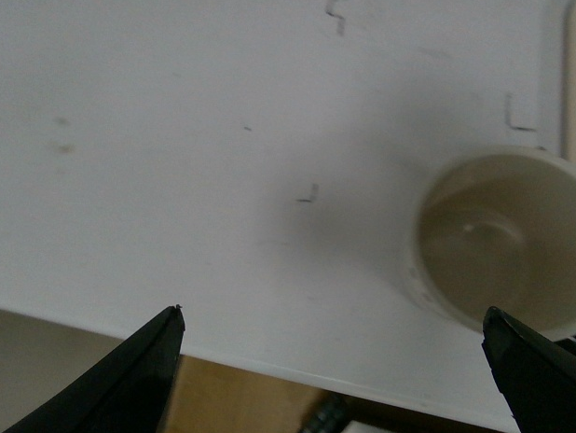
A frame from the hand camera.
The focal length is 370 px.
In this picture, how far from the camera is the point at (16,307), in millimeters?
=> I'd say 304 millimeters.
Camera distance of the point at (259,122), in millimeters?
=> 315 millimeters.
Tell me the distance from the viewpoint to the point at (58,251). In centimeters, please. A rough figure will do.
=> 31 centimeters from the camera.
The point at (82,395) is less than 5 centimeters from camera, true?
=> no
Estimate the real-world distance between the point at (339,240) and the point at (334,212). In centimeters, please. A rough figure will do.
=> roughly 2 centimeters
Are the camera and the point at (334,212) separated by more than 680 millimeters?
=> no
